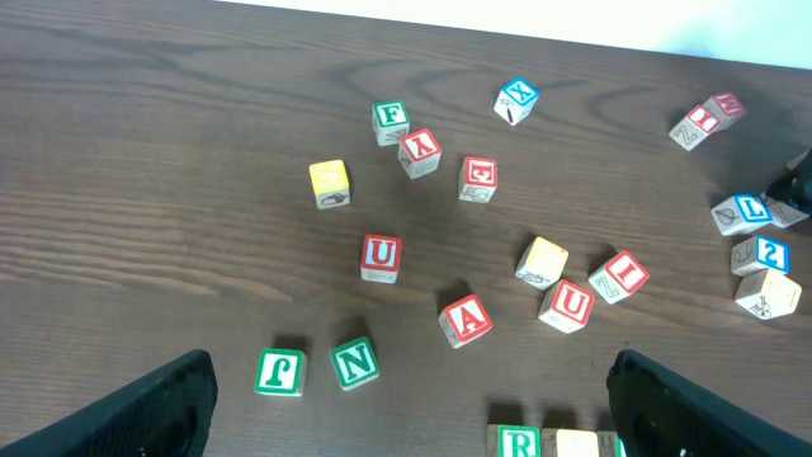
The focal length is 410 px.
Input: Suppose a robot labels objects in order along a horizontal pass, and the baseball-face cube seen at (421,151) gets an earlier label than the plain cube seen at (768,293). Did it start at the right or left?
Output: Left
Input: Explaining to a person looking back at the camera: is the plain cube seen at (768,293) on their left or right relative to the baseball-face cube seen at (421,151)?
Output: Left
